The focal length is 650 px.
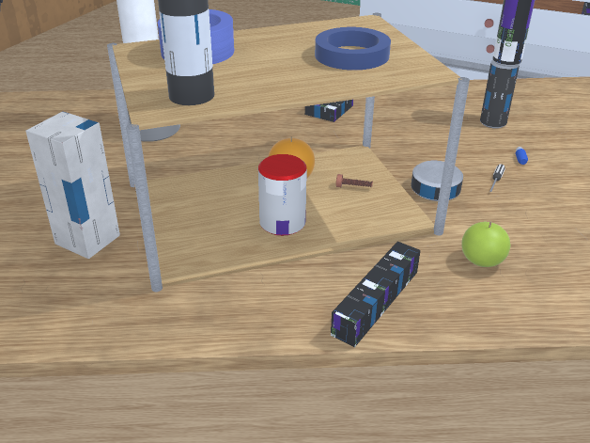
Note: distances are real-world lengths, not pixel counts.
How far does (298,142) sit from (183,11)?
40.0 centimetres

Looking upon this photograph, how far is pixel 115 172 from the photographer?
3.874 ft

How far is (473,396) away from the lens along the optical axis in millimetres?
1536

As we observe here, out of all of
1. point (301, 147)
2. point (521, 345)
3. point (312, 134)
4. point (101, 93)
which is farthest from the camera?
point (101, 93)

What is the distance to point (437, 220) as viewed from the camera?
3.344ft

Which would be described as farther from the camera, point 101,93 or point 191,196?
point 101,93

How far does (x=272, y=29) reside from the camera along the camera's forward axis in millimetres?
1048

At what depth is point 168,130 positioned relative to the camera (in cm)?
127.6

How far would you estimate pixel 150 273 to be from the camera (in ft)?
2.95

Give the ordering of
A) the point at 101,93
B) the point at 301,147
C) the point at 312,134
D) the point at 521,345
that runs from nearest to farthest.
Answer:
1. the point at 521,345
2. the point at 301,147
3. the point at 312,134
4. the point at 101,93

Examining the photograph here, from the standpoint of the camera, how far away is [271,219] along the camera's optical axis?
3.285ft

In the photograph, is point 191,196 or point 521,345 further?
point 191,196

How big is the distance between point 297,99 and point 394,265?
266 millimetres

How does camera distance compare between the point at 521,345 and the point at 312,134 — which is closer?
the point at 521,345

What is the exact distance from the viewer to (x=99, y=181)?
3.098 ft

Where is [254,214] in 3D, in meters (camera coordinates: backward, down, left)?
(-1.065, -0.011, 0.068)

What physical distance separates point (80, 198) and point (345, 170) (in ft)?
1.58

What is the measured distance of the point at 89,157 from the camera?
2.991ft

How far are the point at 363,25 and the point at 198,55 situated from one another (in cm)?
37.6

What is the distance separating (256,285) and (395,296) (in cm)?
19.6

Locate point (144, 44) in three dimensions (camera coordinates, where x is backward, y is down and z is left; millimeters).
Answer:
(-994, -275, 235)

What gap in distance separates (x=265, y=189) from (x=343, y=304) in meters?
0.23

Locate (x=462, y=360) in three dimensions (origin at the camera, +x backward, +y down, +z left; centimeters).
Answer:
(-85.3, 18.0, -21.7)
